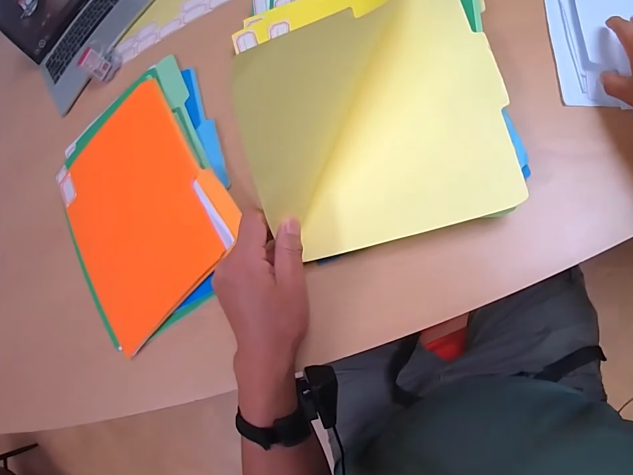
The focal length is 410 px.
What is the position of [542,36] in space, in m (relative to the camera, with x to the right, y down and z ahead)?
(0.248, -0.234, 0.375)

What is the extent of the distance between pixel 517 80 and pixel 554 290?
32.2cm

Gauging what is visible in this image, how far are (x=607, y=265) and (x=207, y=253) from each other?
1.085 m

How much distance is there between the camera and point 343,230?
0.387 m

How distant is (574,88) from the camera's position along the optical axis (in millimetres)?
356

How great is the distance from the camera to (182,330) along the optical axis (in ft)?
1.464

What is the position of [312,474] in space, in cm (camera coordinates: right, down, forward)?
(-2.0, 24.6, 37.9)

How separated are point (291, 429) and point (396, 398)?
22.6 cm

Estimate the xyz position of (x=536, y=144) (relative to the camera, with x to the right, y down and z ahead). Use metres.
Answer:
(0.221, -0.094, 0.365)

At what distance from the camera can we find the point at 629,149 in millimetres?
338

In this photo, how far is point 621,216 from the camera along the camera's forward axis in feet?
1.093

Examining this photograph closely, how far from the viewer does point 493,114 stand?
343 mm

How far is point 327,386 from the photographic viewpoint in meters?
0.385

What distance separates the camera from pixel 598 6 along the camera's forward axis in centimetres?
34.2

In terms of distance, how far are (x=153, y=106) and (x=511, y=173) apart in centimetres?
45.4

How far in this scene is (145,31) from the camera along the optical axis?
0.570 meters
